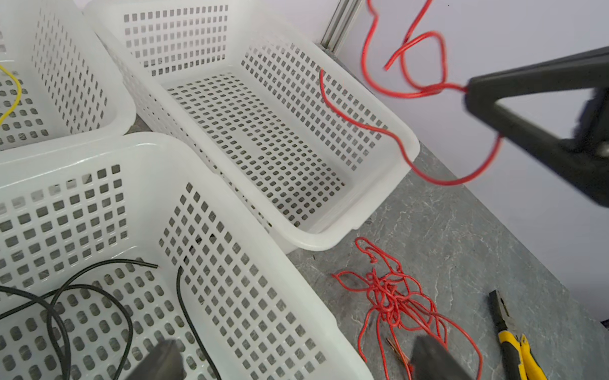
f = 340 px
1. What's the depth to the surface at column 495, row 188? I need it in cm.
about 65.3 cm
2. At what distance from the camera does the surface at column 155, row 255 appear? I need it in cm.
about 31.1 cm
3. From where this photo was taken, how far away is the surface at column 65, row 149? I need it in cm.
about 22.8 cm
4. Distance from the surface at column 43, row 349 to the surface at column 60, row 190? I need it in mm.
about 110 mm
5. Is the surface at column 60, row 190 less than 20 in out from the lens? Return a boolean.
true
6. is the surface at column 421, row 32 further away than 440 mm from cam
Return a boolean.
true
